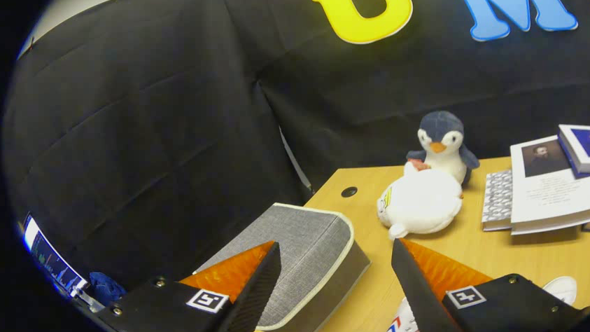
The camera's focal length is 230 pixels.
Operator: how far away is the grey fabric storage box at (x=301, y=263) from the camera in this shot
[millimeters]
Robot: Depth: 304 mm.
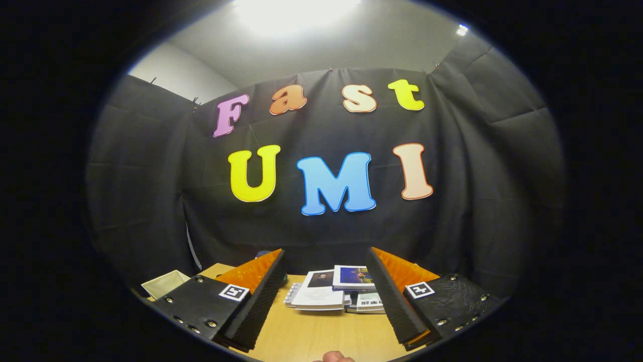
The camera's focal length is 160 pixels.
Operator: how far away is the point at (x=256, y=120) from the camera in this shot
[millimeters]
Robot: Depth: 849 mm.
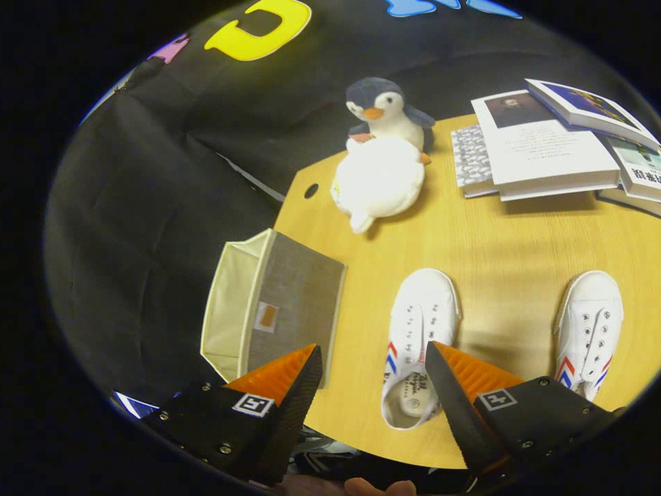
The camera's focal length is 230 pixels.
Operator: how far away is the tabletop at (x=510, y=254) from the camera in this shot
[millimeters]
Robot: Depth: 225 mm.
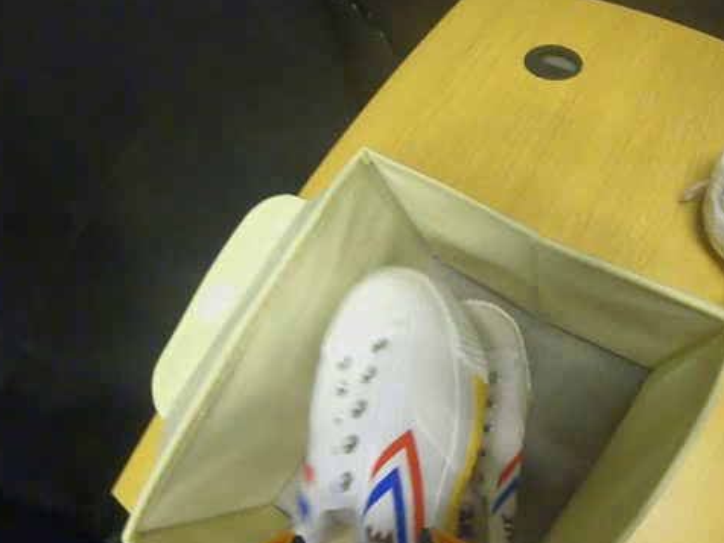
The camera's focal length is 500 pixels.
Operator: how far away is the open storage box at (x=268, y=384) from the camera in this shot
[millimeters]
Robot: Depth: 271 mm.
